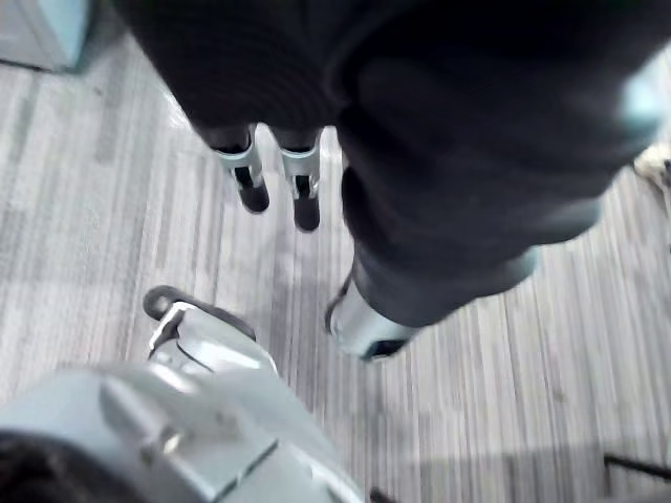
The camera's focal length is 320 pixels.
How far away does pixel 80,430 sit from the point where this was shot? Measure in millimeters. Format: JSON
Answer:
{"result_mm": 122}
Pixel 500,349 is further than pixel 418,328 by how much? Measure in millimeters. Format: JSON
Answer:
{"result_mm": 641}
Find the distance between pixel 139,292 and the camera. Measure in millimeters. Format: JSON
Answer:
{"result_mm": 549}
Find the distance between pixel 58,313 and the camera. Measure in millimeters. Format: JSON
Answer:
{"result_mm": 505}
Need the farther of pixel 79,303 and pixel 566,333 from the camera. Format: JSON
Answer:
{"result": "pixel 566,333"}
